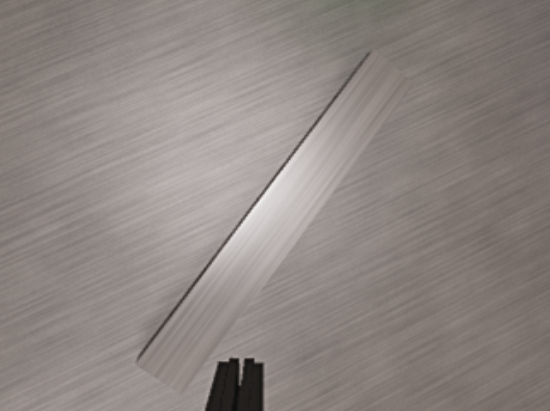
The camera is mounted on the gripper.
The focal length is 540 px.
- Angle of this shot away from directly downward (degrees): 9 deg
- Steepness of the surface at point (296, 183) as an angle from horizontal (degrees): 0 deg
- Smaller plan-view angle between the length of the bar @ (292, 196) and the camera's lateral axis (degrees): 53 deg
